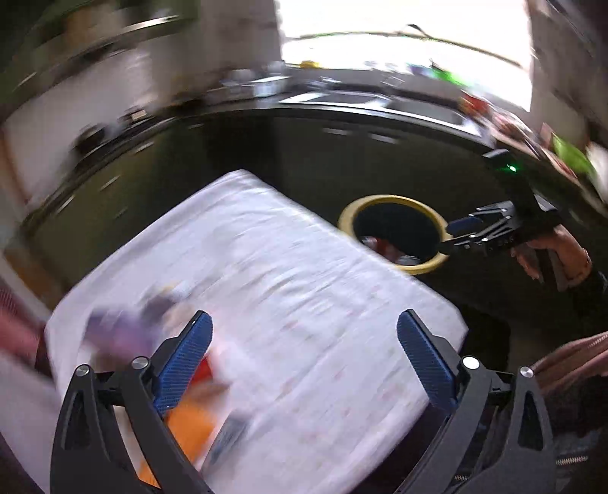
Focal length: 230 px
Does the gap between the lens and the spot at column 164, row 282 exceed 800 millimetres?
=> no
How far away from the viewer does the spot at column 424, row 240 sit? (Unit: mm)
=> 497 millimetres, roughly.
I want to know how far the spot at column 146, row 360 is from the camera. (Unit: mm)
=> About 64 millimetres.
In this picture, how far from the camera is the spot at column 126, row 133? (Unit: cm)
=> Roughly 121.5 centimetres from the viewpoint.
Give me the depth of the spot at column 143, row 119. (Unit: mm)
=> Depth: 1230 millimetres.
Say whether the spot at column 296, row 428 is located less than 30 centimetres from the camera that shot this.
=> yes
